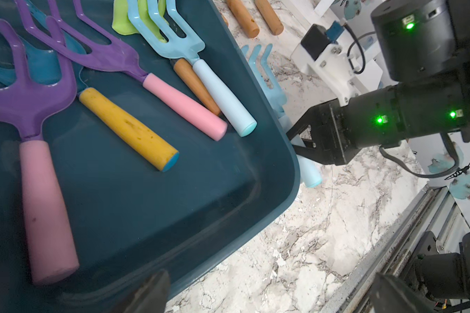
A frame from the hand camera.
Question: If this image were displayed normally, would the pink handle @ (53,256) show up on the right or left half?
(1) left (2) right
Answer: 1

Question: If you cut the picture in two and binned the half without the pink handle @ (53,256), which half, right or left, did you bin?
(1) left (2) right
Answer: 2

